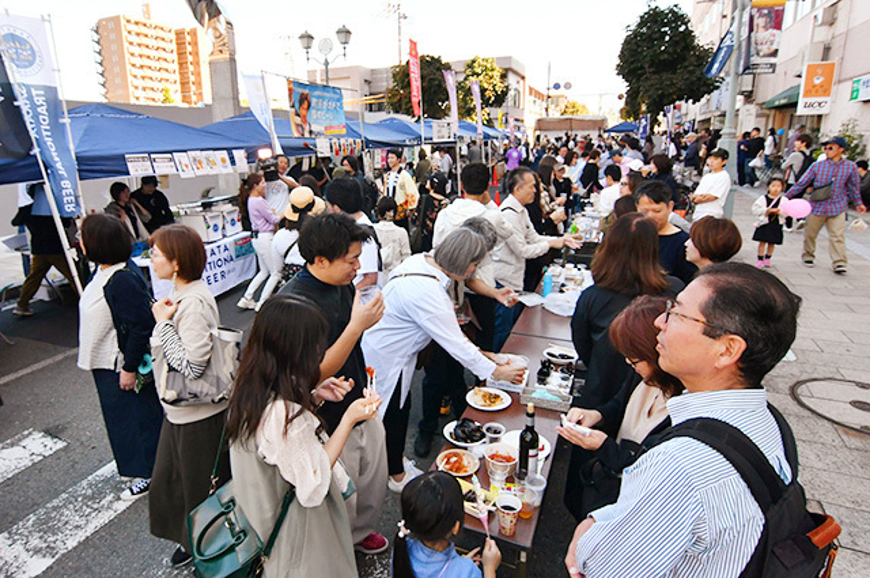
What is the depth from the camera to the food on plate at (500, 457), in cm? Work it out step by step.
Edges: (490, 454), (515, 462)
True size across the line of sight ≈ 13.6 cm
Size in pixels = √((515 − 490)² + (462 − 454)²) = 26 px
Focal length ≈ 490 px
Distance from the camera = focal length × true size ÷ size in pixels = 490 × 13.6 ÷ 26 = 256.3 cm
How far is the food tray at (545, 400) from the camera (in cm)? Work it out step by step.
Edges: (520, 393), (570, 404)
True size across the line of sight ≈ 32.6 cm
Size in pixels = √((570 − 520)² + (404 − 393)²) = 51 px
Distance from the camera = focal length × true size ÷ size in pixels = 490 × 32.6 ÷ 51 = 313.2 cm
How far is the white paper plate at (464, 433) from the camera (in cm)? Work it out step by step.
Edges: (442, 432), (486, 432)
True size across the line of sight ≈ 25.2 cm
Size in pixels = 486 − 442 = 44 px
Distance from the camera = focal length × true size ÷ size in pixels = 490 × 25.2 ÷ 44 = 280.6 cm
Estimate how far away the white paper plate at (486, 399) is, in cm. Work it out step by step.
Edges: (465, 396), (511, 403)
True size across the line of sight ≈ 30.3 cm
Size in pixels = √((511 − 465)² + (403 − 396)²) = 47 px
Distance from the camera = focal length × true size ÷ size in pixels = 490 × 30.3 ÷ 47 = 315.9 cm
